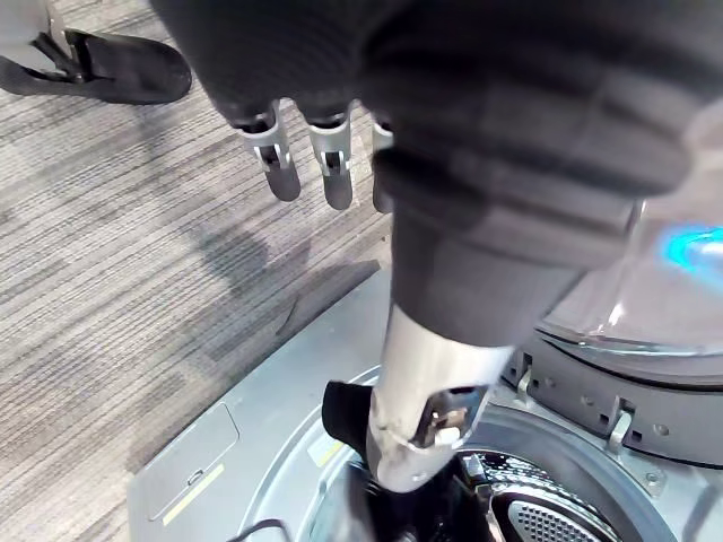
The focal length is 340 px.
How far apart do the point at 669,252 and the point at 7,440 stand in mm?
756

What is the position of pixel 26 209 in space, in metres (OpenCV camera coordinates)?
(-0.433, -0.090, 0.426)

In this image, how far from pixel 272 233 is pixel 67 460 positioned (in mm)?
449

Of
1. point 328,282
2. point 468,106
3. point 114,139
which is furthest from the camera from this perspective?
point 328,282

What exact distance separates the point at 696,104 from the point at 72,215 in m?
0.60

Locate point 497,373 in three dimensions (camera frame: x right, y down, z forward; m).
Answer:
(0.032, 0.023, 0.085)

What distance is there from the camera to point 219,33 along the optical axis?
0.168 feet

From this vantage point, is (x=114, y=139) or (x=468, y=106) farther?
(x=114, y=139)

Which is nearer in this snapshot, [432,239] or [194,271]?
[432,239]

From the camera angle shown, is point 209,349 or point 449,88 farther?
point 209,349

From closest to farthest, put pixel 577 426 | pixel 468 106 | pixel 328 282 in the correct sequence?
pixel 468 106
pixel 577 426
pixel 328 282

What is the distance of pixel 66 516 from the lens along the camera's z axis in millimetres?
510

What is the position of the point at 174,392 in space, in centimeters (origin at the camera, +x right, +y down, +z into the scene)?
(-31.3, 17.8, 54.5)

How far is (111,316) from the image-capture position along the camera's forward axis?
49.4 centimetres

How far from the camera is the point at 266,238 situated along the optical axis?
571 millimetres

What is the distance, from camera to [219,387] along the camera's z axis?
1.908 ft

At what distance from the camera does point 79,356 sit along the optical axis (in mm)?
485

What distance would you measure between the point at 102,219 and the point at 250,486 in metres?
0.40

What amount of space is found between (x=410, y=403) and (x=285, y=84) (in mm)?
86

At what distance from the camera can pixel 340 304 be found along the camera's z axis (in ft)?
2.05

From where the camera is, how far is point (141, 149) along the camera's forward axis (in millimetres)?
470

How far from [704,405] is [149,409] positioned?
2.148 feet

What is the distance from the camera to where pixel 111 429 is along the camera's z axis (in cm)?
51.3
